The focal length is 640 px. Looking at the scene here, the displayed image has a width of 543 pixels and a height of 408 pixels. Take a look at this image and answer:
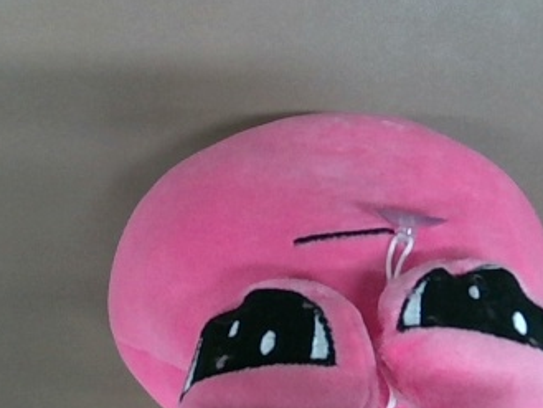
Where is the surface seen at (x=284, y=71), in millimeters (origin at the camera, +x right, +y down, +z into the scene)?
(7, -65, 319)

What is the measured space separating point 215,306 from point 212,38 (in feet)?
0.505

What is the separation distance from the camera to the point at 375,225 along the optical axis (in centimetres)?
21.1

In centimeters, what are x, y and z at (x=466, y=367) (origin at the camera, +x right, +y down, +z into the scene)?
(5.1, 4.3, 16.3)

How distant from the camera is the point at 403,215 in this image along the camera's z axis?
0.212 metres

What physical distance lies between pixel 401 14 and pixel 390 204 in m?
0.133

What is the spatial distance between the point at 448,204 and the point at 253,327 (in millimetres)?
83

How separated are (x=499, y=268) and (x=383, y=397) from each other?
54mm

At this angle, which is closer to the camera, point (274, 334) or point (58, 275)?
point (274, 334)

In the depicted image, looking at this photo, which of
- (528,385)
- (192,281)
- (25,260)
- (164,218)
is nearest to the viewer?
(528,385)

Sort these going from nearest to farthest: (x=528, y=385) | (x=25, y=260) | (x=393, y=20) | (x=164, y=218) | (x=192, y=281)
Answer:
(x=528, y=385)
(x=192, y=281)
(x=164, y=218)
(x=393, y=20)
(x=25, y=260)

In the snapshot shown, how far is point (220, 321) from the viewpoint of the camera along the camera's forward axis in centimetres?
19.1

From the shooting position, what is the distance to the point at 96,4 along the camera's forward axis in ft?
1.036

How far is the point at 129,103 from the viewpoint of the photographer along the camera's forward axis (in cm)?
32.7

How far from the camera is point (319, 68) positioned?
0.318 metres

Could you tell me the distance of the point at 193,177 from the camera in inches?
9.84

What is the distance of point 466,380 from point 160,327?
0.114 metres

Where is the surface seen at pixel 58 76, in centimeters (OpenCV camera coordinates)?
(-10.5, -6.3, 32.5)

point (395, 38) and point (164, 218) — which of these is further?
point (395, 38)

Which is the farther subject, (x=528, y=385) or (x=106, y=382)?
(x=106, y=382)

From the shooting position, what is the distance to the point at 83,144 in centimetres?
33.4

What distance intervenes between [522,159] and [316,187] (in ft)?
0.502

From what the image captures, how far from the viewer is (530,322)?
174 millimetres
